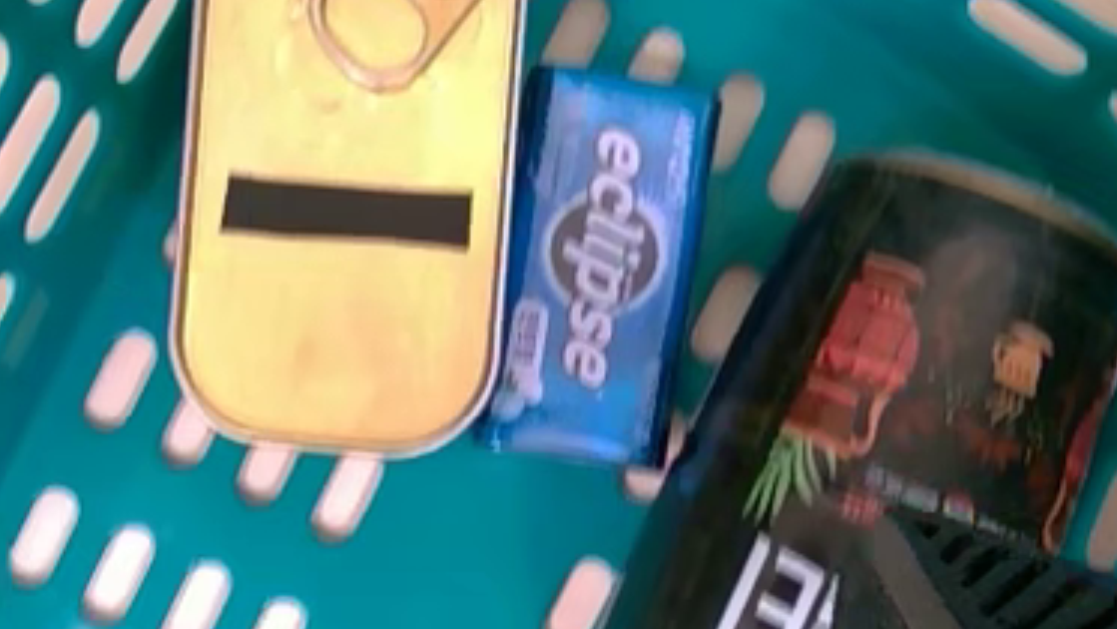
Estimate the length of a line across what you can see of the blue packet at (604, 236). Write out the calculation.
True span ≈ 7.5 cm
Opposite edges: (570, 457), (628, 81)
Apparent span = √((628 − 570)² + (457 − 81)²) = 380 px
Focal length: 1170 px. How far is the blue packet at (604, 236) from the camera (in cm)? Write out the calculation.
Depth = focal length × true span ÷ apparent span = 1170 × 7.5 ÷ 380 = 23.1 cm
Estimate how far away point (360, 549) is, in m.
0.252
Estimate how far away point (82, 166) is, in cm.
21.9
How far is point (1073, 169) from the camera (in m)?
0.249
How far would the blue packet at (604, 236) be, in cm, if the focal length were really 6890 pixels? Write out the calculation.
Depth = focal length × true span ÷ apparent span = 6890 × 7.5 ÷ 380 = 136.0 cm
